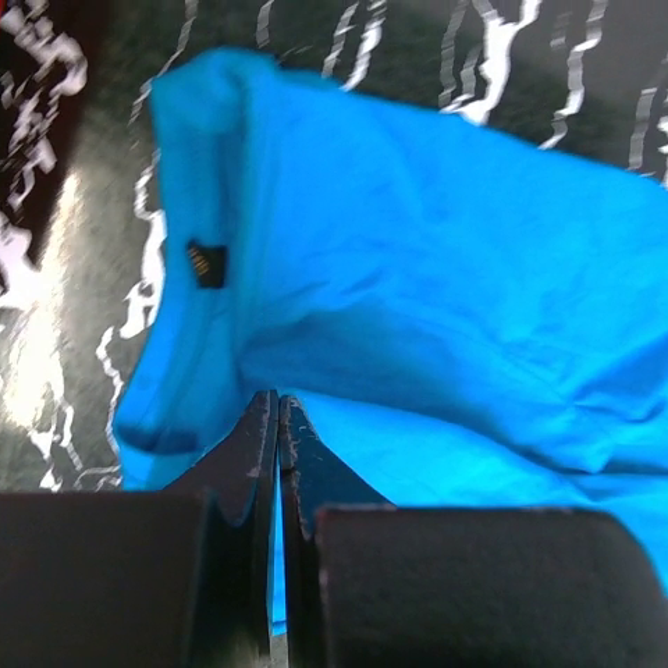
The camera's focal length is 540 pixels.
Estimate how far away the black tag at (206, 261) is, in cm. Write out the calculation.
Actual size ≈ 1.6 cm
Endpoints: (206, 247), (206, 287)
Size in the image = 287 - 247 = 40 px
Distance from the camera = focal length · actual size / size in the image = 540 · 1.6 / 40 = 21.6 cm
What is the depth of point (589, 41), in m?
0.214
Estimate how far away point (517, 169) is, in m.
0.219
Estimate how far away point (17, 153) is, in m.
0.194
